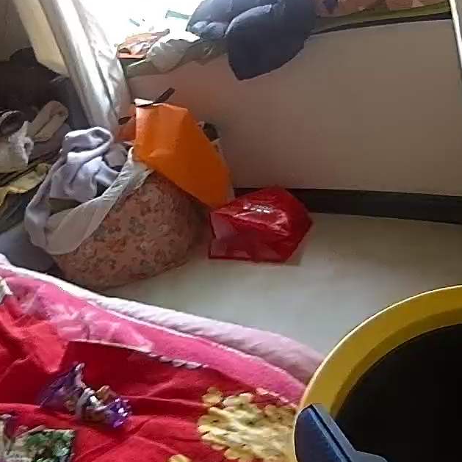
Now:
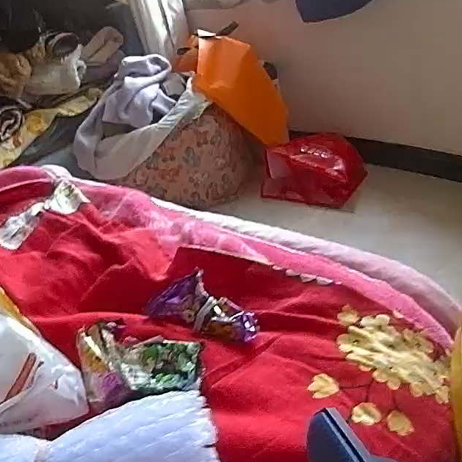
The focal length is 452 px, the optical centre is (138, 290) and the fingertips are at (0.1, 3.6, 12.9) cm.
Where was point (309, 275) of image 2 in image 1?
[182, 359]
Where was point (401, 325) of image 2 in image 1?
[264, 402]
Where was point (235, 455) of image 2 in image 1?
out of view
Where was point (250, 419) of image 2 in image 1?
out of view
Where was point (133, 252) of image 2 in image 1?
[33, 347]
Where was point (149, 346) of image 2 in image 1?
[33, 434]
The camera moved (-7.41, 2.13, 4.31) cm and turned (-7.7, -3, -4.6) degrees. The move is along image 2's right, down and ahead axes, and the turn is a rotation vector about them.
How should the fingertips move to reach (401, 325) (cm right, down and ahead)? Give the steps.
Same point in image 1: (264, 402)
Lens distortion: too large to triangulate
Depth by eye ≈ 25.7 cm
Right of the camera ≈ 17.1 cm
Down from the camera ≈ 2.3 cm
From the fingertips = (right, down, depth) - fingertips = (17.1, 2.3, 25.7) - (0.1, 3.6, 12.9) = (17.0, -1.3, 12.8) cm
Between the fingers? no
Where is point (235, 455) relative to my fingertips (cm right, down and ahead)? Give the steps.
Same point in image 1: out of view, so can't triangulate
Depth by eye ≈ 21.2 cm
Right of the camera ≈ 4.9 cm
Down from the camera ≈ 8.3 cm
From the fingertips = (right, down, depth) - fingertips = (4.9, 8.3, 21.2) - (0.1, 3.6, 12.9) = (4.8, 4.7, 8.3) cm
Between the fingers? no
